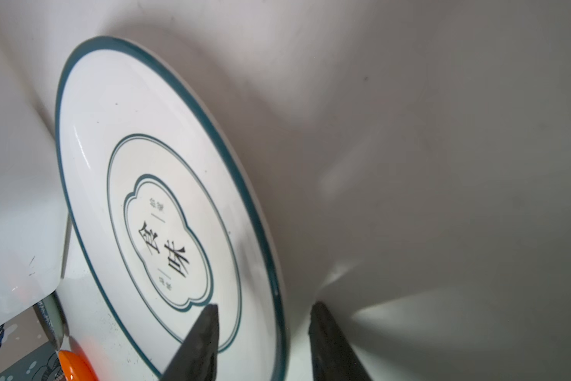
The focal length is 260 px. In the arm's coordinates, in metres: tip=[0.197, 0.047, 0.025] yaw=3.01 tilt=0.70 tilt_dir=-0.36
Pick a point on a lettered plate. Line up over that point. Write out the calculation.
Lettered plate: pixel (170, 226)
Spot straight below the gripper: (269, 308)
Offset right in the image ~ -0.064 m
Offset up in the image ~ 0.010 m
Image right, in the arm's axes = (cos(yaw), sin(yaw)) = (cos(3.01), sin(3.01)) = (-0.991, 0.131)
Image up, in the arm's axes = (-sin(yaw), cos(yaw)) = (-0.131, -0.991)
Move = offset right * image right + offset up * image up = -0.064 * (-0.991, 0.131) + 0.010 * (-0.131, -0.991) = (0.062, -0.018) m
Target = tip + move = (0.197, 0.047) + (0.062, -0.018) = (0.259, 0.029) m
Length of the move = sqrt(0.062**2 + (-0.018)**2) = 0.065 m
Lined up before the move (within 0.02 m)? 0.065 >= 0.02, so no
